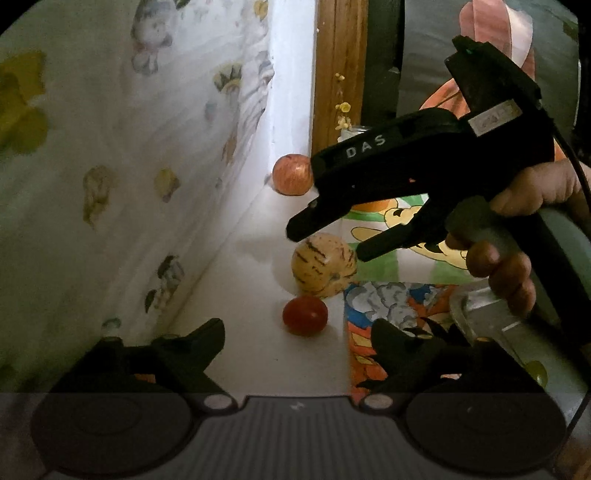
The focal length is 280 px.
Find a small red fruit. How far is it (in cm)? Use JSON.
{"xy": [304, 314], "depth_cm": 18.6}
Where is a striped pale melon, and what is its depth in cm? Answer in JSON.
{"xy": [323, 264], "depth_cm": 20.2}
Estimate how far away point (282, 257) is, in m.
0.270
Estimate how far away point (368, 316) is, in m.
0.211
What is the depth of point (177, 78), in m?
0.121
